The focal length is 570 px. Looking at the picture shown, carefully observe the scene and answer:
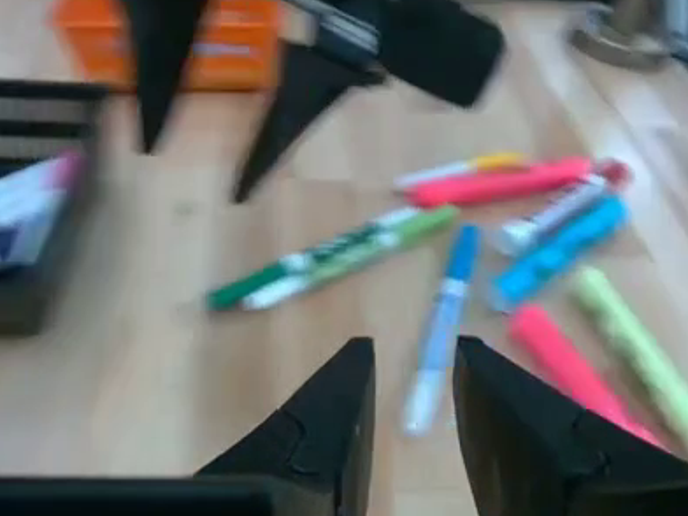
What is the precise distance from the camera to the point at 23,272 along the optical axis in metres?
0.25

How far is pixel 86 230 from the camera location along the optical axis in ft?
1.06

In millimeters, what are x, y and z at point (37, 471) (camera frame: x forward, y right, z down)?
(232, -124, 86)

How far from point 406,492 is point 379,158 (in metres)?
0.22

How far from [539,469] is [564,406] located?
0.01m

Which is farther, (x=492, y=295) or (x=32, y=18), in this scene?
(x=32, y=18)

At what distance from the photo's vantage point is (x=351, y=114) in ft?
1.37

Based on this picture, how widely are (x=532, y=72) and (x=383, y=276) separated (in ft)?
0.90

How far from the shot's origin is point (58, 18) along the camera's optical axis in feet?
1.27

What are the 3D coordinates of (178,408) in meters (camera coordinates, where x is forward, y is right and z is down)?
(0.253, -0.073, 0.066)

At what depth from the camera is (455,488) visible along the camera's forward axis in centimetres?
23.4

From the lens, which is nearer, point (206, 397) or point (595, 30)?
point (206, 397)

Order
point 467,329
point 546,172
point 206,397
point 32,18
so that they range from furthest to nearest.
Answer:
point 32,18
point 546,172
point 467,329
point 206,397

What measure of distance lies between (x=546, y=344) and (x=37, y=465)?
0.23 metres

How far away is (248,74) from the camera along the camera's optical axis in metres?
0.42

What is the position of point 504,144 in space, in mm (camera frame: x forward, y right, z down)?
(403, 115, -81)

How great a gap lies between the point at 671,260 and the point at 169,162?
1.040 ft

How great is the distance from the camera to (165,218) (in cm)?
33.4

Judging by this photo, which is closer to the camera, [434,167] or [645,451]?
[645,451]

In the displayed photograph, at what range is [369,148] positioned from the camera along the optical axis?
392 millimetres

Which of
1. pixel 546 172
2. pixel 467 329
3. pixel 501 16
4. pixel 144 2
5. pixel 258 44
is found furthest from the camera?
pixel 501 16

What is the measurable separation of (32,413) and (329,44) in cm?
19.8

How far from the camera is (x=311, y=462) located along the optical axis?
0.200ft
